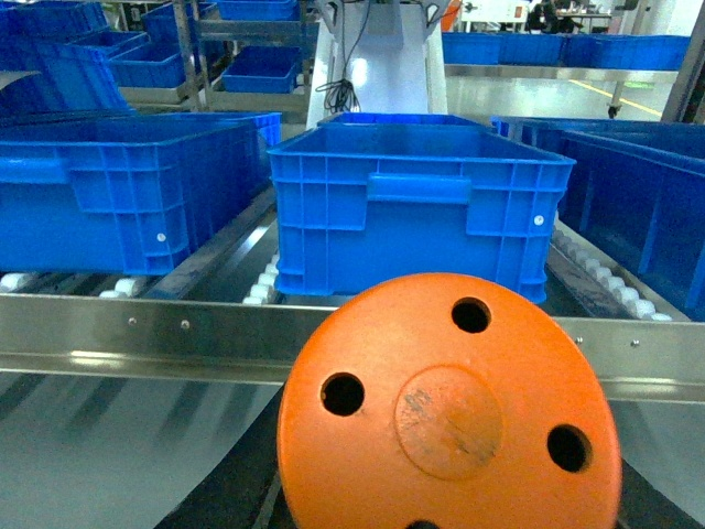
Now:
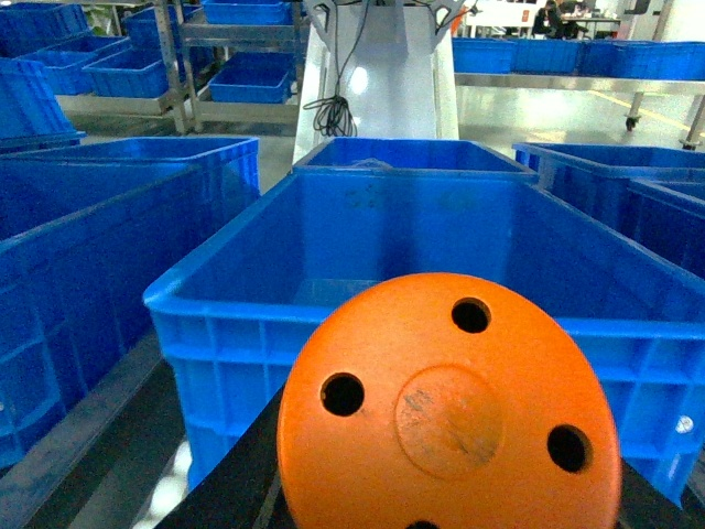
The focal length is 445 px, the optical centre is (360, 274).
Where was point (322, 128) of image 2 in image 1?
[331, 107]
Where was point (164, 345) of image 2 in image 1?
[274, 177]
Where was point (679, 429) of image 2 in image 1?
[537, 222]
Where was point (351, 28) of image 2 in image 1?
[356, 22]
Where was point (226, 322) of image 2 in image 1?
[309, 160]
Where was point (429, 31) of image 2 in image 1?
[421, 25]
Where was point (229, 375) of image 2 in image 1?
[307, 193]
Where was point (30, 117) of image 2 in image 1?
[98, 94]
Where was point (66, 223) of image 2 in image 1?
[190, 138]
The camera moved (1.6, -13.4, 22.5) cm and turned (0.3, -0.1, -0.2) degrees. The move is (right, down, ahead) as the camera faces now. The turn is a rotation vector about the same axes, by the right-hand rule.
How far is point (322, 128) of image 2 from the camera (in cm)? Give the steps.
In image 1: (331, 107)
Lens distortion: small
Without the rotation = (331, 107) rotated by (-0.3, 0.1, 0.2) degrees = (332, 110)
Disparity in y = 110 - 128 = -18 px
Pixels from centre = 110 - 274 = -164 px
Depth = (focal length · move down - pixels from centre · move ahead) / disparity = (445 · (-13.4) - (-164) · 22.5) / (-18) = (-5963 - (-3690)) / (-18) = -2273 / (-18) = 126.3 cm
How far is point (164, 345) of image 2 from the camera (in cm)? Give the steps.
In image 1: (274, 177)
Lens distortion: small
Without the rotation = (274, 177) rotated by (-0.3, 0.1, 0.2) degrees = (275, 179)
Disparity in y = 179 - 345 = -166 px
Pixels from centre = 179 - 274 = -95 px
Depth = (focal length · move down - pixels from centre · move ahead) / disparity = (445 · (-13.4) - (-95) · 22.5) / (-166) = (-5963 - (-2137.5)) / (-166) = -3825.5 / (-166) = 23.0 cm
